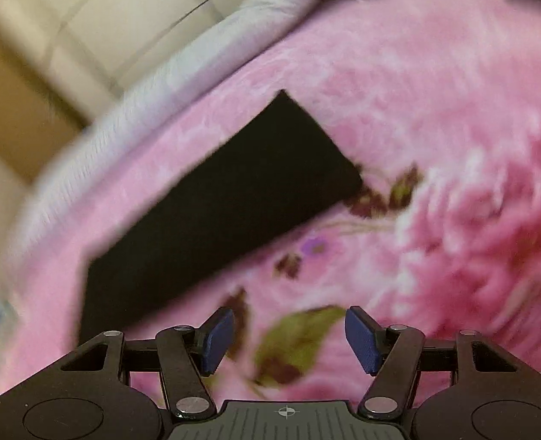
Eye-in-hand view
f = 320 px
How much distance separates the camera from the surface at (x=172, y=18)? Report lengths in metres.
1.823
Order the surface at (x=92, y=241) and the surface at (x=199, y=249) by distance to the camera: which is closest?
surface at (x=199, y=249)
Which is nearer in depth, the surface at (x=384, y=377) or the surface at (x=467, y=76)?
surface at (x=384, y=377)
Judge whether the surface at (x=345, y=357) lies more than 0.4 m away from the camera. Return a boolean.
False
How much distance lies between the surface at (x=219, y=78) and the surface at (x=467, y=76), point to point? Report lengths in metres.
0.671
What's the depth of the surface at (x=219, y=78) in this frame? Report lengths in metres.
0.801
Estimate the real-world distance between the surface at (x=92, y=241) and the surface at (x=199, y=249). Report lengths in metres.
0.500
